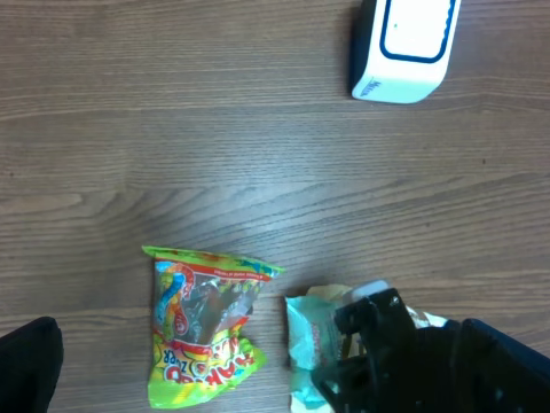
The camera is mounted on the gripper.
Camera-to-point (544, 327) range, in cm? No need to be exact. Write numbers in words.
Forty-eight centimetres
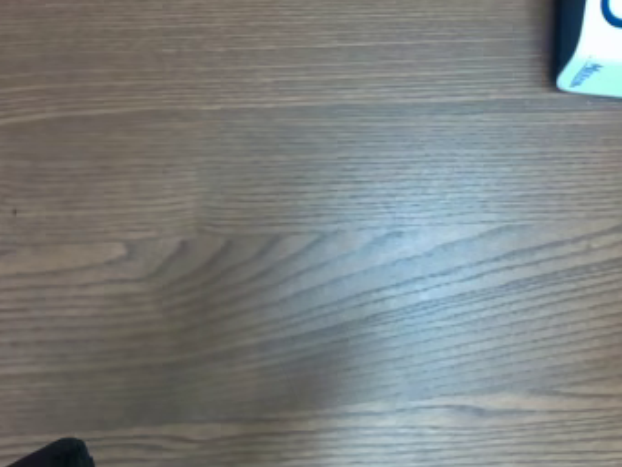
Camera-to-point (568, 425) range, in cm? No need to be exact. Write numbers in words.
Forty centimetres
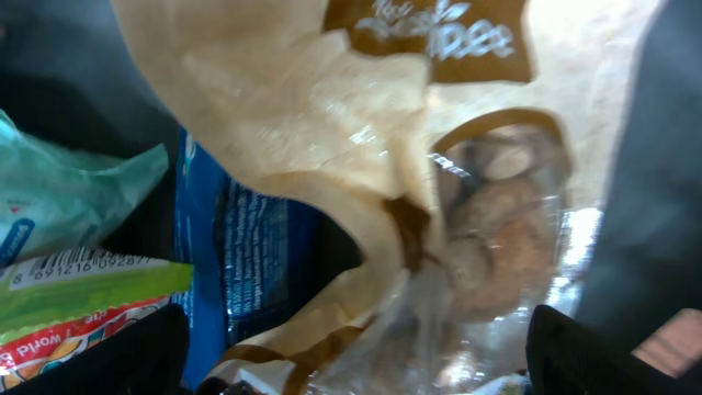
Camera-to-point (638, 307) range, in cm? No need to be exact. Write numbers in words.
Thirteen centimetres
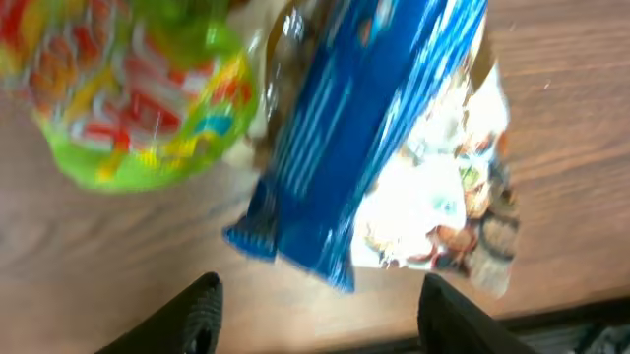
Camera-to-point (42, 208) range, in cm? No need to be exact. Write numbers in words.
Eighteen centimetres
